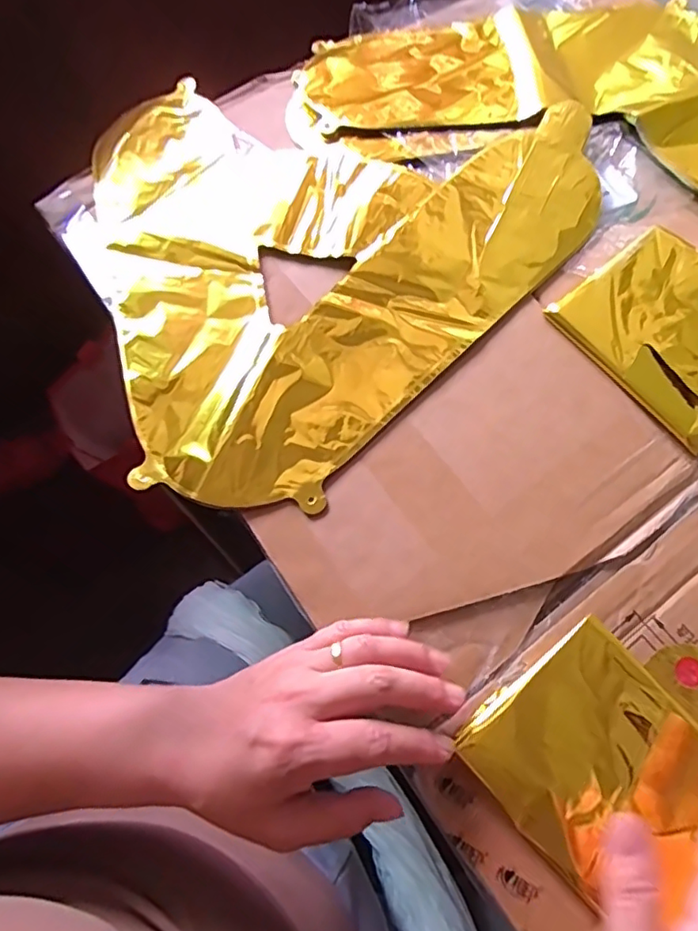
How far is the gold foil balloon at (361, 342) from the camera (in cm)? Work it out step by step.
Edges: (68, 232), (592, 232)
Physical size ≈ 36.9 cm
Size in pixels = 592 - 68 = 524 px
Focal length ≈ 580 px
Distance = focal length · physical size / size in pixels = 580 · 36.9 / 524 = 40.8 cm
